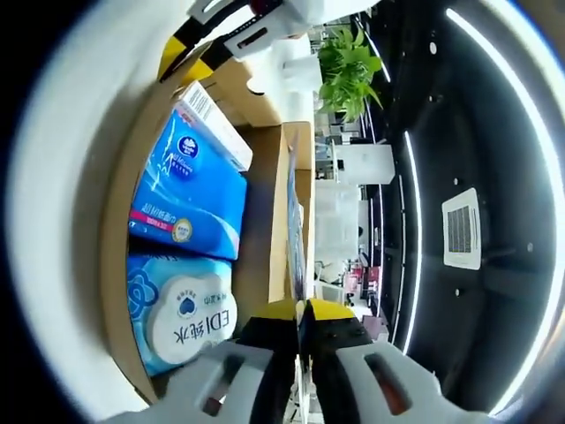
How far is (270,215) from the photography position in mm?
212

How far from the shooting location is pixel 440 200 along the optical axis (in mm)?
2445

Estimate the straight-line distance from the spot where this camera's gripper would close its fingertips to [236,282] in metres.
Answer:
0.110

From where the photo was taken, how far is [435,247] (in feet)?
8.513

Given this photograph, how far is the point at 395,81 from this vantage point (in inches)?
125.55

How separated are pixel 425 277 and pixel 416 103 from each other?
3493 mm

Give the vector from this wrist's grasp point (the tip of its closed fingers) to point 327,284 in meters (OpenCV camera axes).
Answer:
(0.413, 0.852, 2.184)

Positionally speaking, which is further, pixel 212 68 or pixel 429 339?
pixel 429 339

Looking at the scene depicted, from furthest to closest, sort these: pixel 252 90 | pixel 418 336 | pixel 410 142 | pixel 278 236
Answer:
pixel 410 142
pixel 418 336
pixel 278 236
pixel 252 90

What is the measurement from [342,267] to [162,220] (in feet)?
8.222

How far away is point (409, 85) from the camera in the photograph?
271.2 cm

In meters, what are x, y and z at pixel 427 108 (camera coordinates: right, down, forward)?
(2.409, -1.961, 2.340)

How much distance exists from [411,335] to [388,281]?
192.9cm

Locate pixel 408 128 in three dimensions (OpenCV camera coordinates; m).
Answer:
(2.562, -1.983, 3.351)

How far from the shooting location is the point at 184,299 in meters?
0.113

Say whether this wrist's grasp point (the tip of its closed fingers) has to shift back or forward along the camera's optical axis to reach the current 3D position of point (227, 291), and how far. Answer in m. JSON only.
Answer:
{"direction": "forward", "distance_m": 0.041}

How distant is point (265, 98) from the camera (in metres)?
0.185

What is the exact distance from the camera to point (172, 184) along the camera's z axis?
11.0cm

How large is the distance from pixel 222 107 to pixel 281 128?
8.5 cm

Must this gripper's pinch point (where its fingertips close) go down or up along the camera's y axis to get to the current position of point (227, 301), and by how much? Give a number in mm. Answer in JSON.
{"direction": "down", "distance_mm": 31}

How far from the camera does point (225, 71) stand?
136 mm

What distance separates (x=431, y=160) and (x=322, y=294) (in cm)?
298.3

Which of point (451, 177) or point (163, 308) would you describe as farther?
point (451, 177)

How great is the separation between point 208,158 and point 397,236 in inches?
212.66

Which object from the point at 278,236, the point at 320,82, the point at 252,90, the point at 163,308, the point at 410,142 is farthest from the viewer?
the point at 410,142

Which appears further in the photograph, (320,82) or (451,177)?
(451,177)

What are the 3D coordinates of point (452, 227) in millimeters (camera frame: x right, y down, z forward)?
(2193, 165, 1927)
